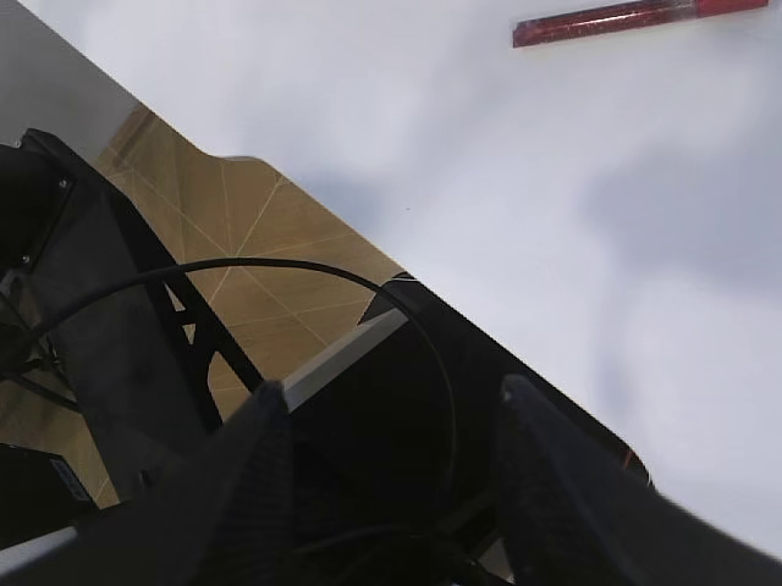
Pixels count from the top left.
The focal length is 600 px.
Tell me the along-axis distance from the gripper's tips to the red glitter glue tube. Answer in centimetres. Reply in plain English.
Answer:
Roughly 26.9 cm ahead of the tips.
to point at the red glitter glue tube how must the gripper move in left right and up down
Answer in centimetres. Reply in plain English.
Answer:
Roughly 11.0 cm right and 6.0 cm up.
